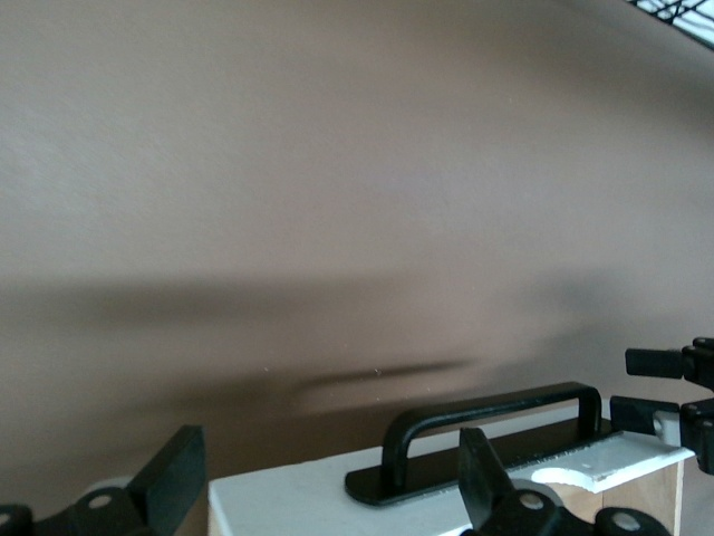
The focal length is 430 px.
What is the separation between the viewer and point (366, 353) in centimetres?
33.5

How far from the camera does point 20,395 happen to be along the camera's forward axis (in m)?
0.222

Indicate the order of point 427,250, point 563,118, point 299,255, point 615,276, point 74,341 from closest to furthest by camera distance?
point 74,341, point 299,255, point 427,250, point 563,118, point 615,276

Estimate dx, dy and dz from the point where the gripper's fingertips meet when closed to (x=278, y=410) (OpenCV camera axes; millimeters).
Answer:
(-47, 34, 137)

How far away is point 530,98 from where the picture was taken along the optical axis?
390mm

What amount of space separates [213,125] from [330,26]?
10.8 centimetres

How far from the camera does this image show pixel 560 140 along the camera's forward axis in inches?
16.47

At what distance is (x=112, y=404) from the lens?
0.246 meters

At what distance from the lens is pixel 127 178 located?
0.237 metres

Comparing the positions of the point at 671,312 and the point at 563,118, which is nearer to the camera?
the point at 563,118

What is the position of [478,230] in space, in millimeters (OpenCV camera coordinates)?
(103, -37, 379)

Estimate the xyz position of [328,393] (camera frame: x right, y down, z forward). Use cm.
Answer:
(-2.4, 9.0, 32.1)

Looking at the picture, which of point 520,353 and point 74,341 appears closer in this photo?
point 74,341

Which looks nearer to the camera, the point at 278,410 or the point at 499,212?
the point at 278,410

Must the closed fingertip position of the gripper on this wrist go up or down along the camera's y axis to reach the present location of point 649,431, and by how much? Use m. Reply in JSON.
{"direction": "down", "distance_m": 0.051}

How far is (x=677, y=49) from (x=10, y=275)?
67.1 centimetres

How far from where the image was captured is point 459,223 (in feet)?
1.208

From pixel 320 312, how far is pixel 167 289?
0.103 metres

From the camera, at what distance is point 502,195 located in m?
0.389

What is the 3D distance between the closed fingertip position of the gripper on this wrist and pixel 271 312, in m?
0.139

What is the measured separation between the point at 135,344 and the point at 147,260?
0.160 feet

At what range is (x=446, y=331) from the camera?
1.230ft

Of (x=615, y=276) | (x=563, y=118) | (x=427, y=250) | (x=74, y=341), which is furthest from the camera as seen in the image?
(x=615, y=276)

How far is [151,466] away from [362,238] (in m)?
0.224

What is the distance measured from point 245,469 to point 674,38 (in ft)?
2.067

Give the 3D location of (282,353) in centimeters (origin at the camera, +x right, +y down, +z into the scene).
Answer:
(-5.3, 5.6, 29.8)

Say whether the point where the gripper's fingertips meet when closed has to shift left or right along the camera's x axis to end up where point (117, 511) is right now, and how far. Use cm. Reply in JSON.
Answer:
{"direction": "left", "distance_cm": 4.6}
